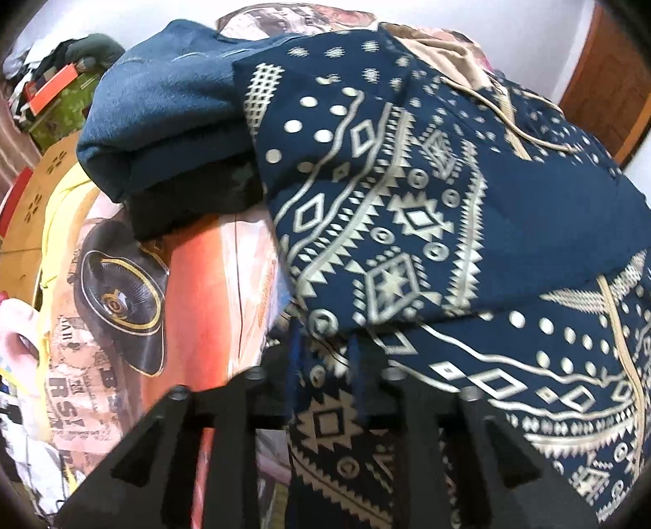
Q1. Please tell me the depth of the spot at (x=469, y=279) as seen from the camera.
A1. 4.5 in

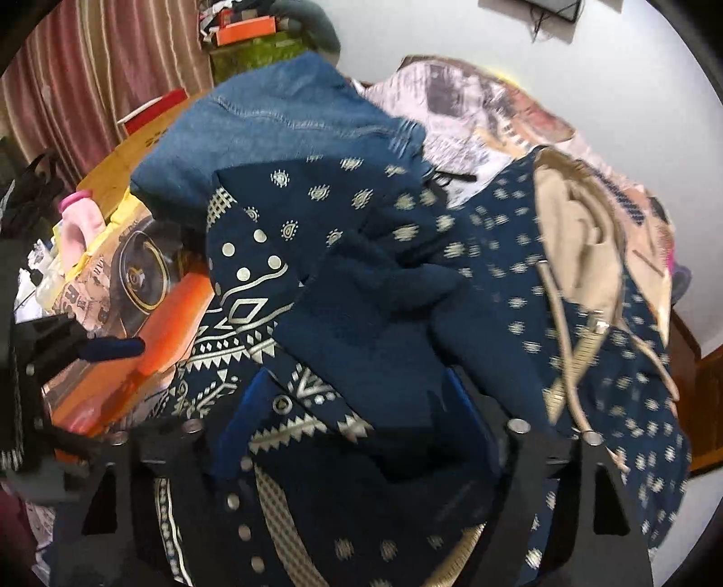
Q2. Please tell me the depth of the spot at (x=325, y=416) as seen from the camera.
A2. 5.2 in

